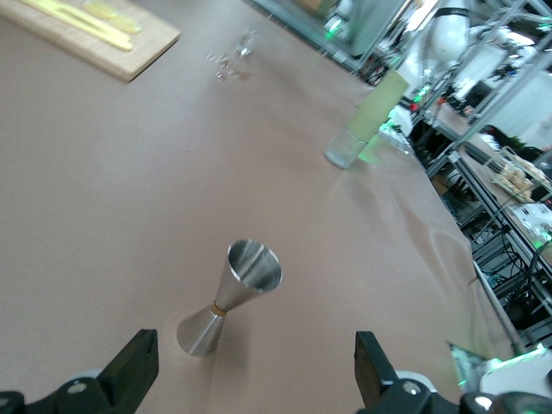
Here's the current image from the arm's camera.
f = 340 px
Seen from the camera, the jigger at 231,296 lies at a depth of 0.256 m.
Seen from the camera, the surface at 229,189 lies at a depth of 0.505 m.
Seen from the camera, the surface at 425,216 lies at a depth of 0.875 m.
